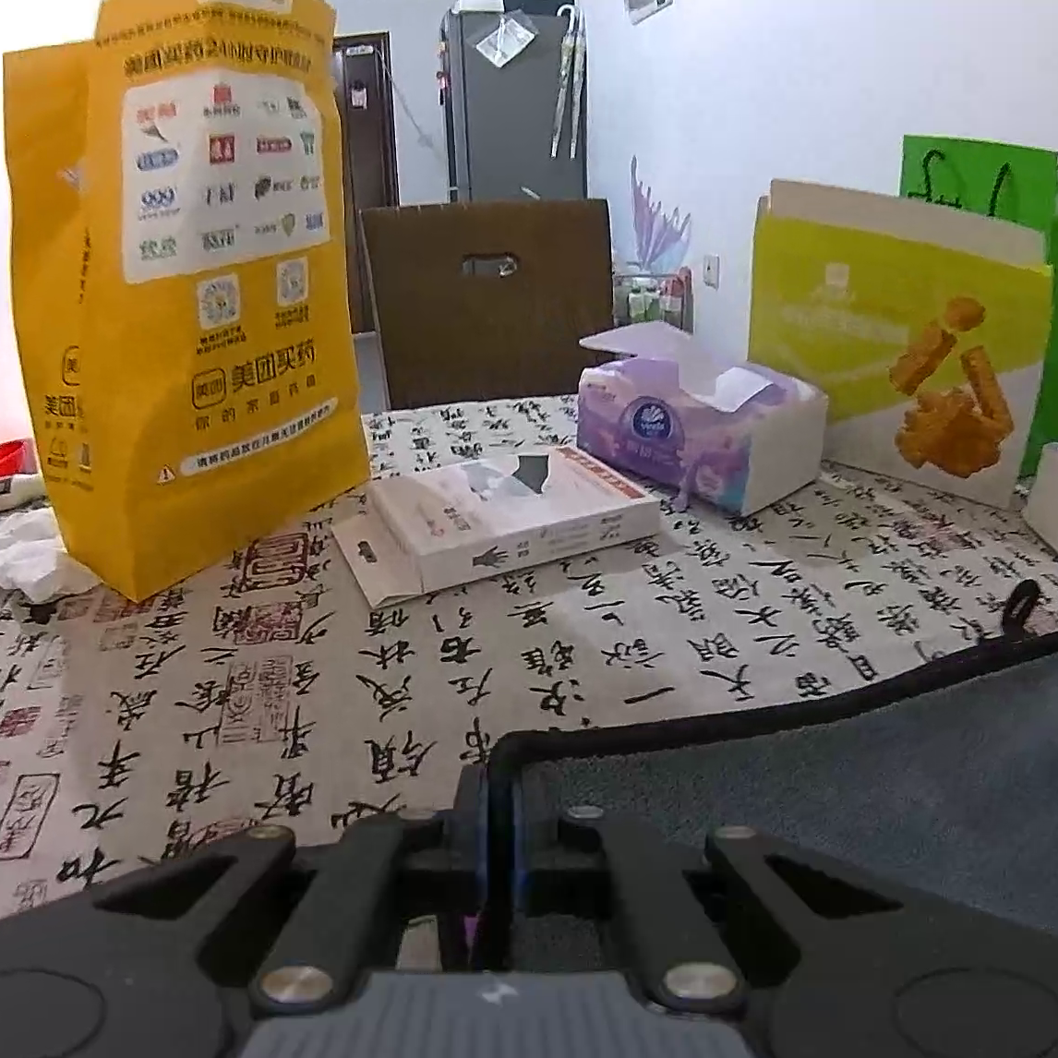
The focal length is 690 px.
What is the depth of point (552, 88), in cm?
228.1
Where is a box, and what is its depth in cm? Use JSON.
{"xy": [471, 521], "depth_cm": 33.3}
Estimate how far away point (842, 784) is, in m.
0.205
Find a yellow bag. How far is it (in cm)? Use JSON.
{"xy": [215, 421], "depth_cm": 30.6}
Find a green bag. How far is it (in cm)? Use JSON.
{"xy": [1010, 183], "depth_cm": 33.9}
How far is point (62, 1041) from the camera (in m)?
0.042
